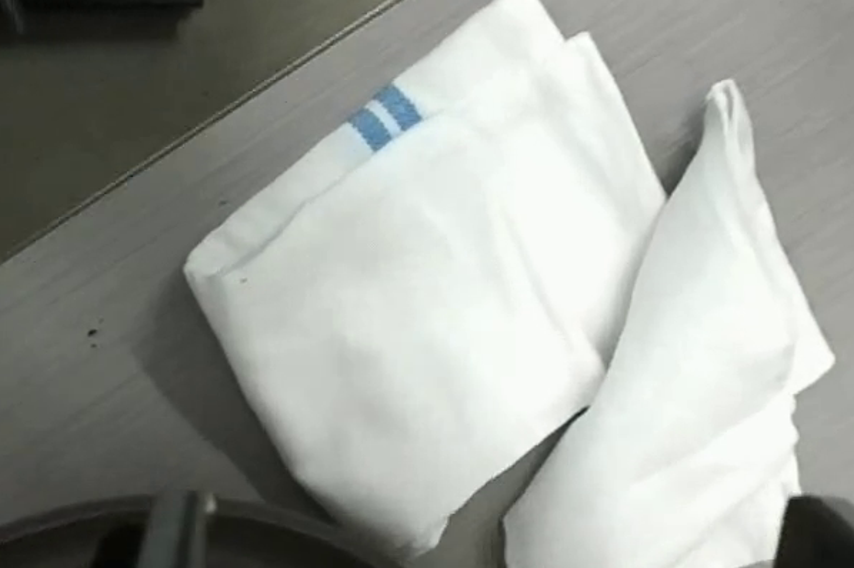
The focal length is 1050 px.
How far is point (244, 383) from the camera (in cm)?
42.8
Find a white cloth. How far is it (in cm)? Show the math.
Location: (410, 284)
Opposite edges: (270, 431), (634, 130)
Apparent size = √((634 − 270)² + (431 − 130)²) = 472 px
True size ≈ 19.9 cm
Depth = focal length × true size / apparent size = 1050 × 19.9 / 472 = 44.3 cm
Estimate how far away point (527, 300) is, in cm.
44.0
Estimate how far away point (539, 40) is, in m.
0.425
